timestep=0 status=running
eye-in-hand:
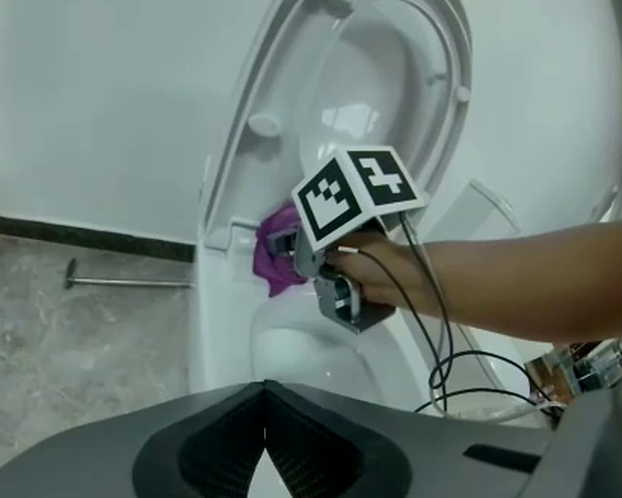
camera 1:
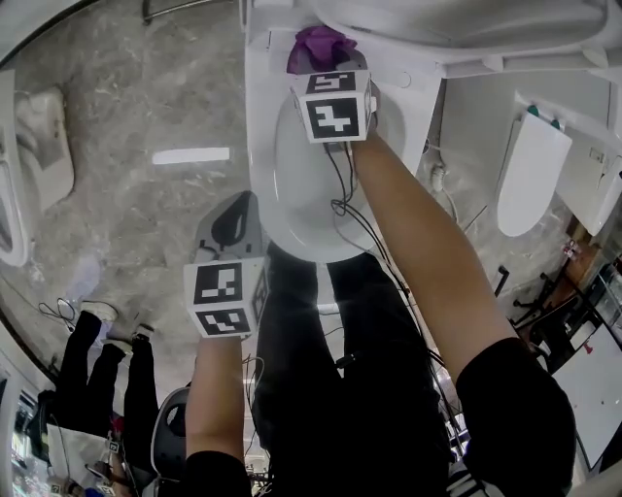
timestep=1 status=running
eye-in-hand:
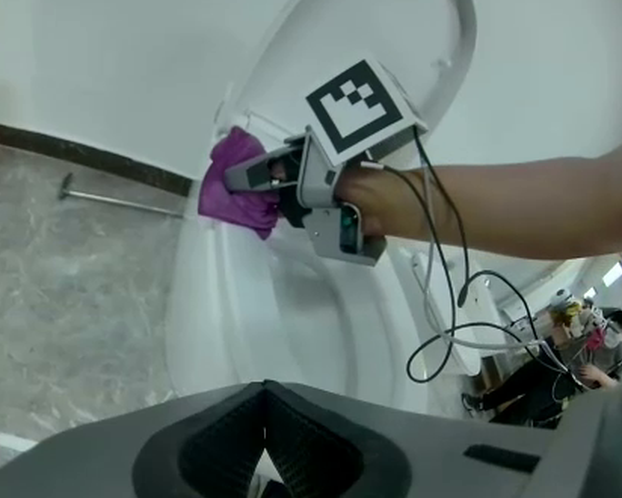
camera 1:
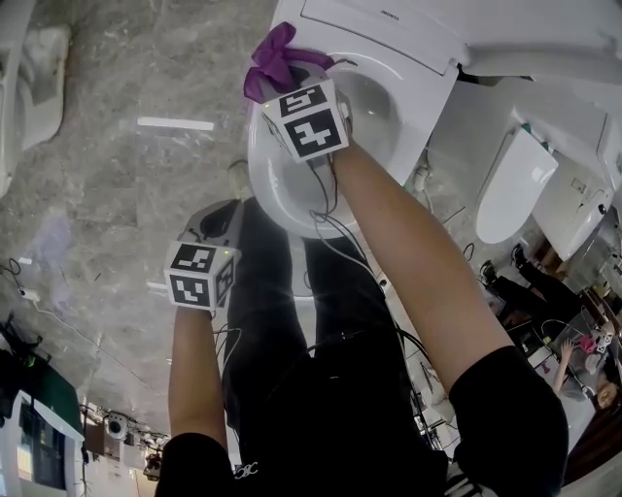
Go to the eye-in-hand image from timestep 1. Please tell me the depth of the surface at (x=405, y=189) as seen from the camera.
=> From the lens, the surface at (x=405, y=189) is about 20.2 cm away.
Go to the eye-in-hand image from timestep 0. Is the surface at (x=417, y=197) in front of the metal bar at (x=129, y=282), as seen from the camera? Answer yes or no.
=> yes
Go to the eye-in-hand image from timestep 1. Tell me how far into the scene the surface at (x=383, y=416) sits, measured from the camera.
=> Looking through the camera, the surface at (x=383, y=416) is about 7.4 cm away.
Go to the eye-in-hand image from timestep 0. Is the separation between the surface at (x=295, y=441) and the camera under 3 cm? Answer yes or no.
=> no
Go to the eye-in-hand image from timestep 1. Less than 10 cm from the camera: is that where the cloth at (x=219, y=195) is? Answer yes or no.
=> no
